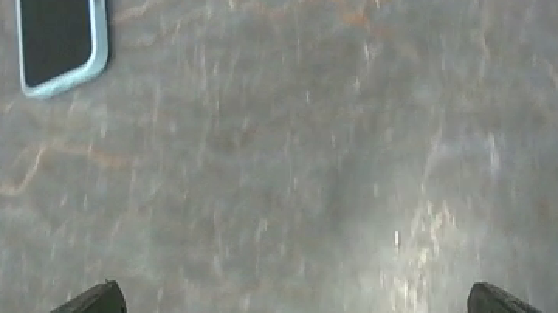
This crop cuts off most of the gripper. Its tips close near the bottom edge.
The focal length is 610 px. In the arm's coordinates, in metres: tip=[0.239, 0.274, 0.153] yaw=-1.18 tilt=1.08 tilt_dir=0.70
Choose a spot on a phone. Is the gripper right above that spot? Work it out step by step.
Phone: pixel (62, 25)
Going straight down, the gripper lands at: (455, 295)
Offset right in the image ≈ -0.243 m
Offset up in the image ≈ 0.176 m
Image right, in the arm's axes = (cos(yaw), sin(yaw)) = (cos(-1.18), sin(-1.18)) = (0.381, -0.925)
Image up, in the arm's axes = (-sin(yaw), cos(yaw)) = (0.925, 0.381)
Move = offset right * image right + offset up * image up = -0.243 * (0.381, -0.925) + 0.176 * (0.925, 0.381) = (0.070, 0.292) m
Goal = tip + move = (0.239, 0.274) + (0.070, 0.292) = (0.309, 0.566) m
Length of the move = sqrt(0.070^2 + 0.292^2) = 0.300 m
Lined up (within 0.02 m)? 0.300 >= 0.02, so no
